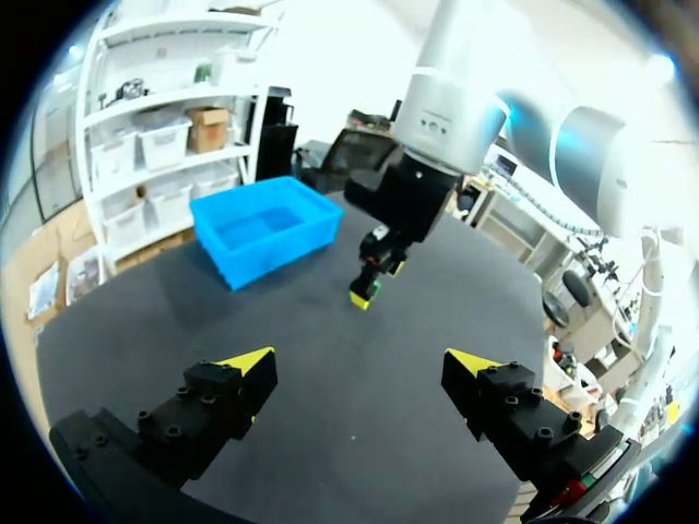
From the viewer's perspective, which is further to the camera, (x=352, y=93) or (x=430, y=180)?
(x=352, y=93)

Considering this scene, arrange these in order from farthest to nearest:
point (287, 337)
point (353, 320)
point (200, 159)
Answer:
1. point (200, 159)
2. point (353, 320)
3. point (287, 337)

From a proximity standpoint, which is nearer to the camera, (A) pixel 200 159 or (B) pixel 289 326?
(B) pixel 289 326

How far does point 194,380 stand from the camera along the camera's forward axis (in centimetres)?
6.2

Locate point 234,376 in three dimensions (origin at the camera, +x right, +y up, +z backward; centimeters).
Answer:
(-4.8, -4.2, -7.2)

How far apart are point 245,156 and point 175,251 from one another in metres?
1.424

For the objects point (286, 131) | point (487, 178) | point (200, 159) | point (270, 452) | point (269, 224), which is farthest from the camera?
point (487, 178)

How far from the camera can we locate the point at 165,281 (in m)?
0.255

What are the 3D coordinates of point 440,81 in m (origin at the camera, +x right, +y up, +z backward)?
(0.063, 0.145, -0.128)

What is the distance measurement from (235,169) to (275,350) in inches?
64.80

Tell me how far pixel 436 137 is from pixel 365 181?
9.9 cm

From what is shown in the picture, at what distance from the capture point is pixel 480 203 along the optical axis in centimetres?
209.9

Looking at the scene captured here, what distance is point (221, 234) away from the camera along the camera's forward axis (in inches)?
14.18

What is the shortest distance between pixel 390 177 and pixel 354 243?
0.851 feet

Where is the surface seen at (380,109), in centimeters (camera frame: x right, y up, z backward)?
(28.0, 209.0, -253.8)

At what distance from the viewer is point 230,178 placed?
127.2 cm

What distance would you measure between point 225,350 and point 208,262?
16.1cm

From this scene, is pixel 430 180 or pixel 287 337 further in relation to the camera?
pixel 287 337

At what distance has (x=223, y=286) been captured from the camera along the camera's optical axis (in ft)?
0.955

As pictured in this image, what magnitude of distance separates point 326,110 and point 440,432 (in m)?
2.633

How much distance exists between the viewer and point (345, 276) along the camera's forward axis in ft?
1.267

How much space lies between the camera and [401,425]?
223mm

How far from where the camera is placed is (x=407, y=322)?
13.80 inches
